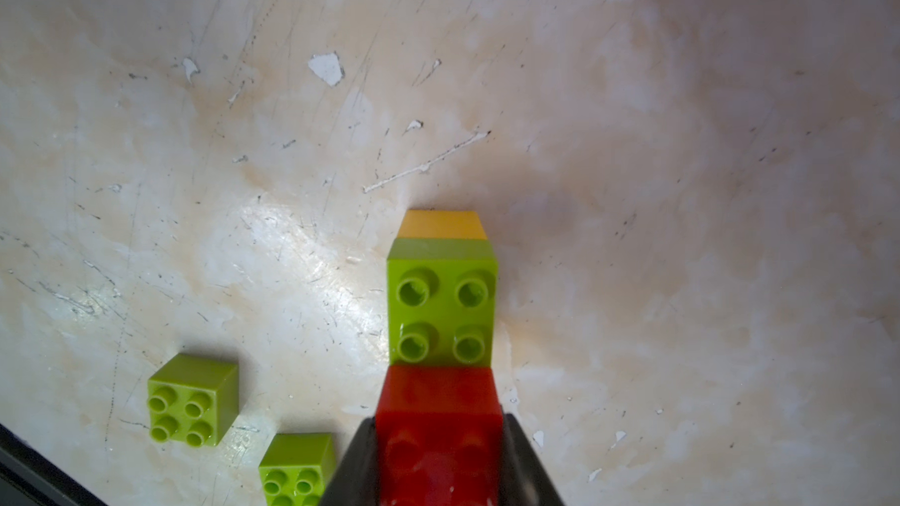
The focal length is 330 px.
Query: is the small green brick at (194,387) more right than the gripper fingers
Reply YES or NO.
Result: NO.
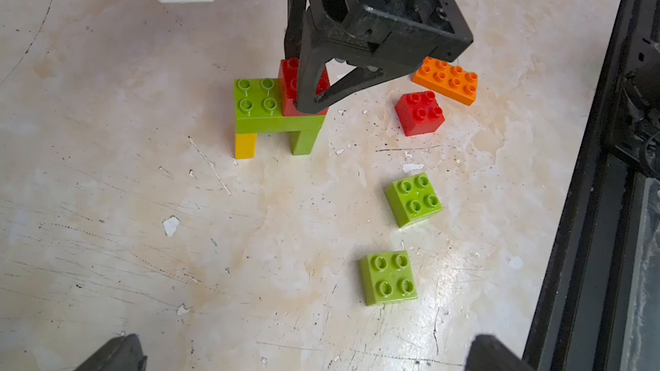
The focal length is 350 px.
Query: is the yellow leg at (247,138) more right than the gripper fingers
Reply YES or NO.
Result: NO.
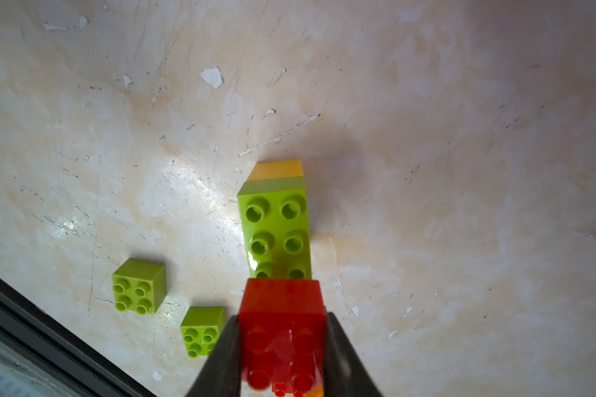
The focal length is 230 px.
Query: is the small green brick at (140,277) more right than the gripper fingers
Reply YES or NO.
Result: NO.
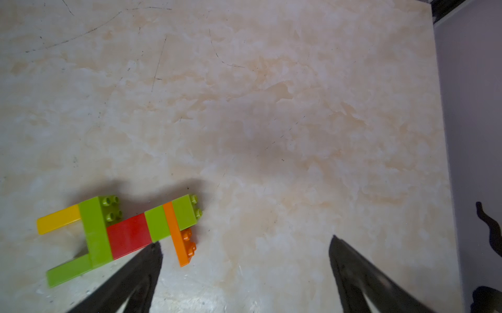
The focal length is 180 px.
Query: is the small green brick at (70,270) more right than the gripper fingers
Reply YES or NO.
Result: NO.
